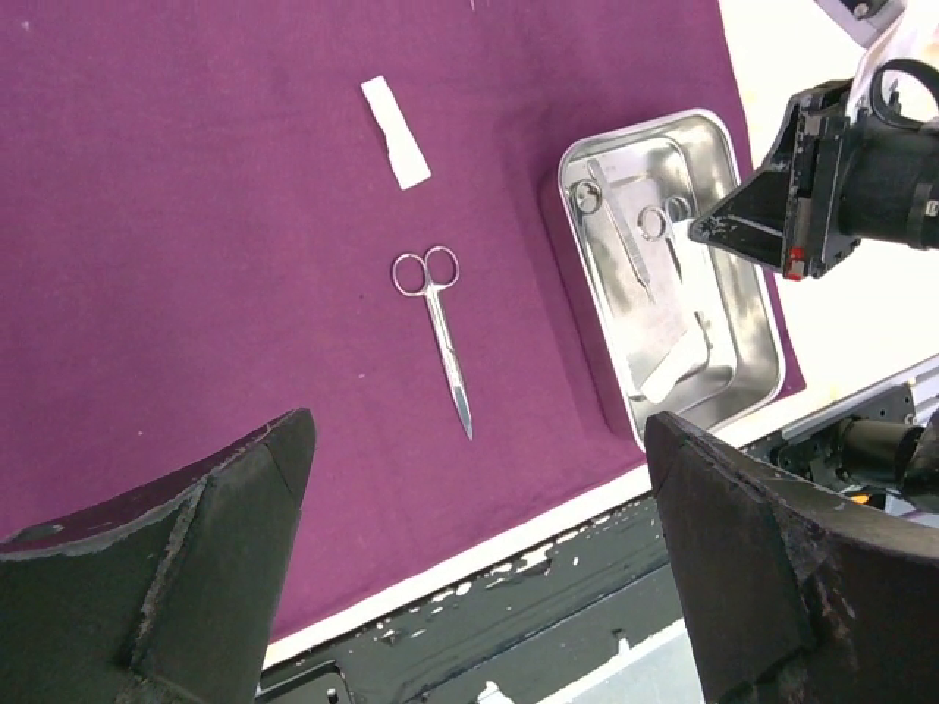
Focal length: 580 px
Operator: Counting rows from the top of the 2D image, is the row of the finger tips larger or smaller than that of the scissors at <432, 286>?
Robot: Larger.
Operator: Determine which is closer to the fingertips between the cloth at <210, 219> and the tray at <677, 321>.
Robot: The cloth.
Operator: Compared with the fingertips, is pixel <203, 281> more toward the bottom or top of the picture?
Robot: Top.
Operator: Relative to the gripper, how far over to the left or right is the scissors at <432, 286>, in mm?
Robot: 34mm to the left.
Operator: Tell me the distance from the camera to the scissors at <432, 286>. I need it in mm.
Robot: ~401mm.
